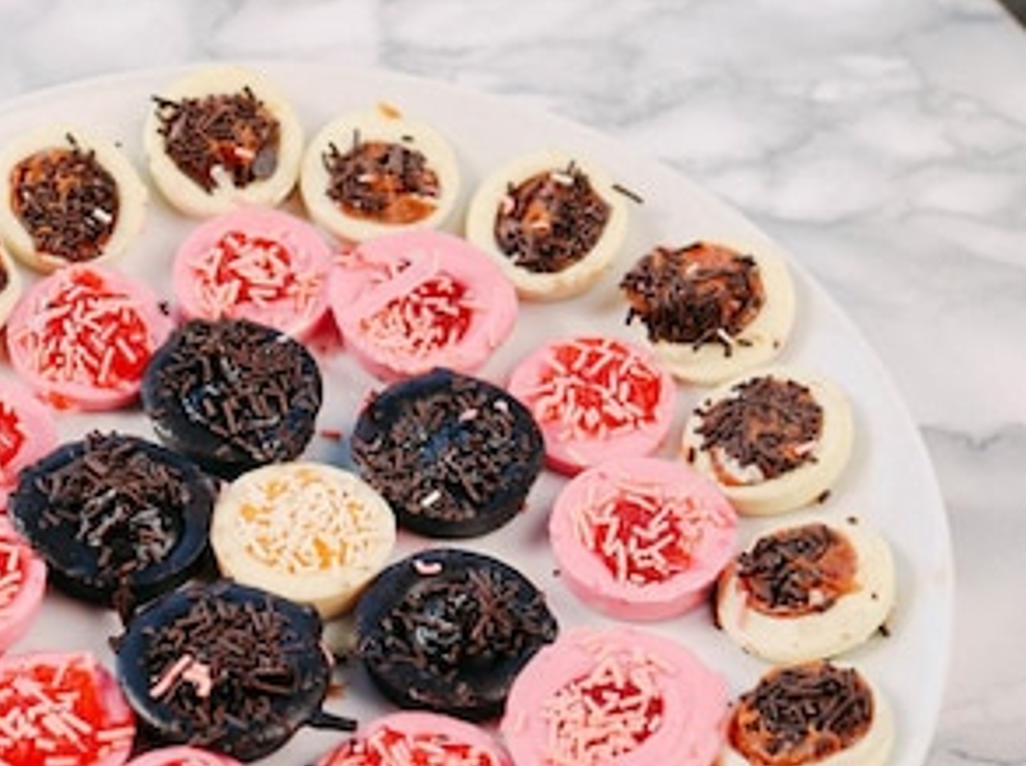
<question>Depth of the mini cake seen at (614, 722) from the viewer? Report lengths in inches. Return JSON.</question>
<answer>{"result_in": 32.5}</answer>
